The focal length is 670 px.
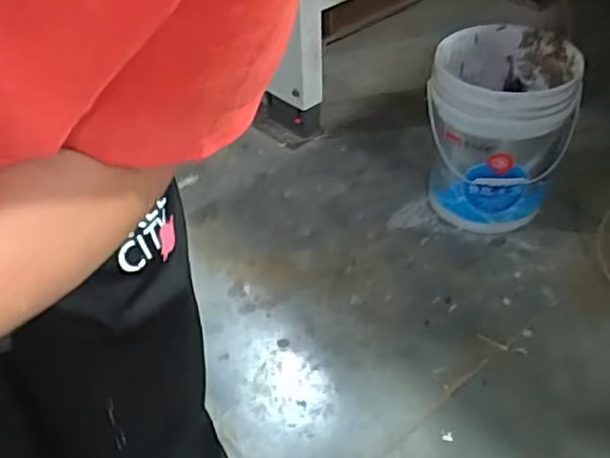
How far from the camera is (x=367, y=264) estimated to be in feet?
4.735

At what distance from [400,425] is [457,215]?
0.526 metres

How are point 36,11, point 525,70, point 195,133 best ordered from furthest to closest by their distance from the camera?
point 525,70 > point 195,133 > point 36,11

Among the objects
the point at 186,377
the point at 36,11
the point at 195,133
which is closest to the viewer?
the point at 36,11

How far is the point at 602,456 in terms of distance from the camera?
1098 mm

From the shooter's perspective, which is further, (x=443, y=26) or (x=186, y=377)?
(x=443, y=26)

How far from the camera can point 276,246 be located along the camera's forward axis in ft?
5.294

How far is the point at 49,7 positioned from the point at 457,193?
1.378 metres

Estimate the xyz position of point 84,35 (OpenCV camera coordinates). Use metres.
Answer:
(-0.065, -0.057, 0.198)

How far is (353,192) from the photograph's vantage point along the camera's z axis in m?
1.567

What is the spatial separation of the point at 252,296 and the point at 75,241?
3.702 feet

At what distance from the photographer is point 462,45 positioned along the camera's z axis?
1.421m

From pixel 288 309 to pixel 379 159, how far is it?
2.189 feet

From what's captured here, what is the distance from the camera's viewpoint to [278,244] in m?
1.610

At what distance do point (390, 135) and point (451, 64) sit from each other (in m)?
0.491

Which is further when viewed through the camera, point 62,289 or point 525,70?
point 525,70

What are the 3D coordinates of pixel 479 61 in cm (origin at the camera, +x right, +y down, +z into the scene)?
(40.2, -38.5, 153.9)

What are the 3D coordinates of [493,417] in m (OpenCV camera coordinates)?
(0.323, 0.322, 1.127)

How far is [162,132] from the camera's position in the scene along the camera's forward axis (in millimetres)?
283

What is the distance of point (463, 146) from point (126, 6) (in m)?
1.307

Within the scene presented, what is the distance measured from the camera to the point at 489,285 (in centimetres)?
140.2

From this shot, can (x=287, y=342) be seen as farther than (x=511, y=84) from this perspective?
No

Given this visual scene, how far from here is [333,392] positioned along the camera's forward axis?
123.4cm
